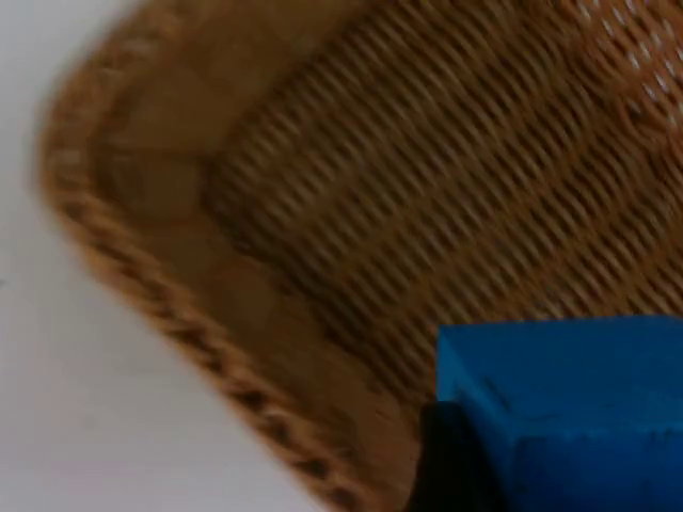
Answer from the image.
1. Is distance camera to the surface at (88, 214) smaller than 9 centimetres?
No
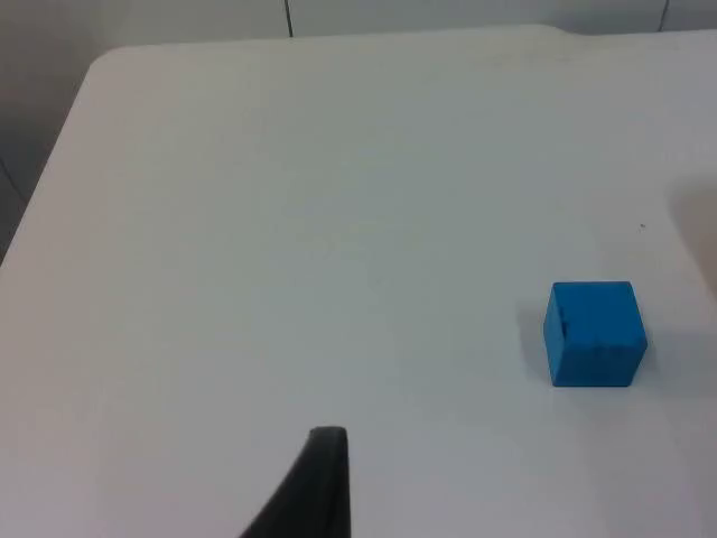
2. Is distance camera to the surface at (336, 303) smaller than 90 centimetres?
Yes
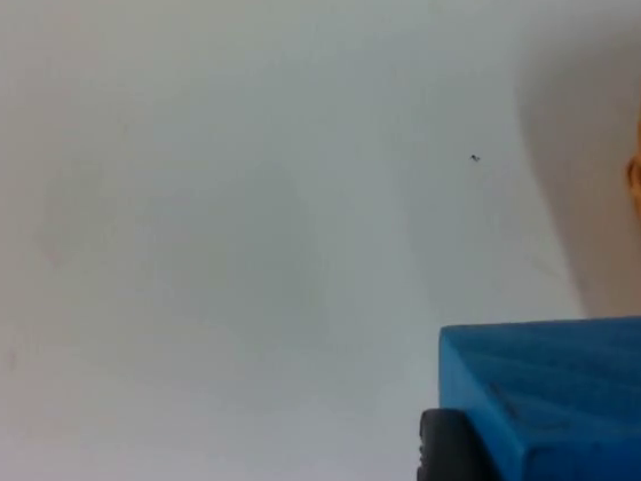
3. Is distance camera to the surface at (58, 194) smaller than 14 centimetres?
No
